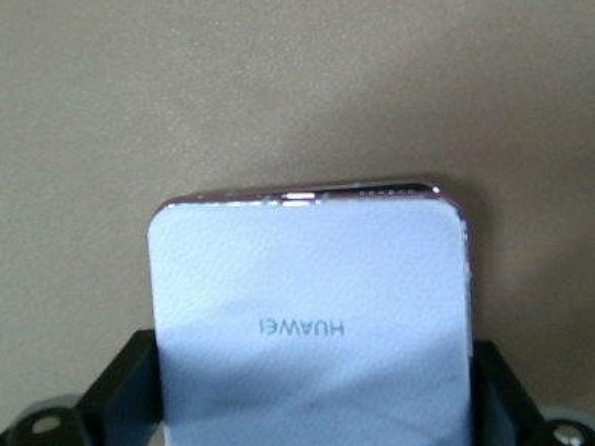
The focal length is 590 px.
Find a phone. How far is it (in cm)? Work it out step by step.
Location: (314, 320)
Opposite edges: (160, 354), (469, 341)
Span in pixels = √((469 - 160)² + (354 - 341)²) = 309 px
Real span ≈ 7.7 cm
Depth = focal length · real span / span in pixels = 590 · 7.7 / 309 = 14.7 cm
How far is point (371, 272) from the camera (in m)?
0.14
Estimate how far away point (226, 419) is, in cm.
14.8
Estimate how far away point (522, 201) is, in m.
0.15
